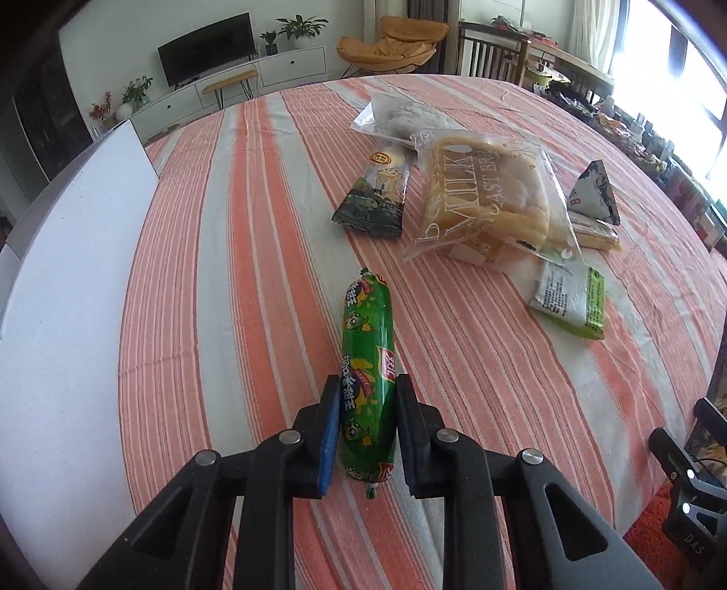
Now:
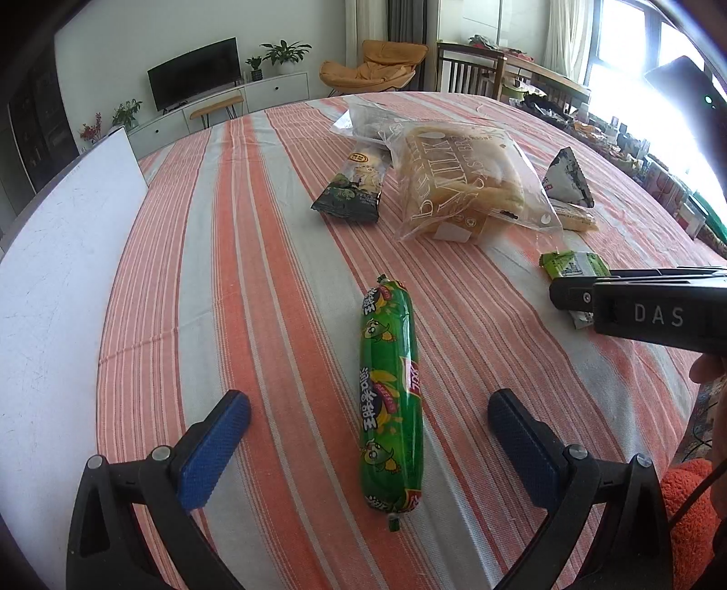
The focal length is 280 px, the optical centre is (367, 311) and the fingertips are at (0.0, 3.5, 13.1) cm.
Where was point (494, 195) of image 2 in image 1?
[513, 223]
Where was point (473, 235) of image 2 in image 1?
[489, 259]
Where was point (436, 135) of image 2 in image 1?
[462, 148]
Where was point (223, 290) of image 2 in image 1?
[242, 309]
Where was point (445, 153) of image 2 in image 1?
[465, 172]
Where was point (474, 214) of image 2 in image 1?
[489, 240]
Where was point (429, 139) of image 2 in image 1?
[453, 153]
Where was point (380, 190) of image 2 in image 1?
[403, 198]
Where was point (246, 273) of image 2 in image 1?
[265, 291]
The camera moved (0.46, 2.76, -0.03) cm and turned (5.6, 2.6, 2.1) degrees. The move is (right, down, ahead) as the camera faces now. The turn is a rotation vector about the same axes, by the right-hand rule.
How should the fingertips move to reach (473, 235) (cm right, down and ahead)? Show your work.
Same point in image 1: (489, 259)
Lens distortion: small
Corrected for the turn = (489, 259) rotated by (-5.6, -2.6, -2.1) degrees = (471, 284)
Disparity in y = 284 - 235 = 49 px
Pixels from centre = 284 - 311 = -27 px
Depth = (focal length * move down - pixels from centre * move ahead) / disparity = (280 * 2.76 - (-27) * (-0.03)) / 49 = (772.8 - 0.81) / 49 = 771.99 / 49 = 15.8 cm
Right of the camera ~ 6.5 cm
Down from the camera ~ -4.7 cm
From the fingertips = (right, down, depth) - fingertips = (6.5, -4.7, 15.8) - (0.0, 3.5, 13.1) = (6.5, -8.2, 2.7) cm
Would closing now pinch that exact spot? no
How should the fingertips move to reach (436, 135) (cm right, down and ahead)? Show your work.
Same point in image 1: (462, 148)
Lens distortion: too large to triangulate
Depth ~ 14.4 cm
Right of the camera ~ 4.3 cm
Down from the camera ~ -10.9 cm
From the fingertips = (right, down, depth) - fingertips = (4.3, -10.9, 14.4) - (0.0, 3.5, 13.1) = (4.3, -14.4, 1.3) cm
Would closing now pinch that exact spot? no
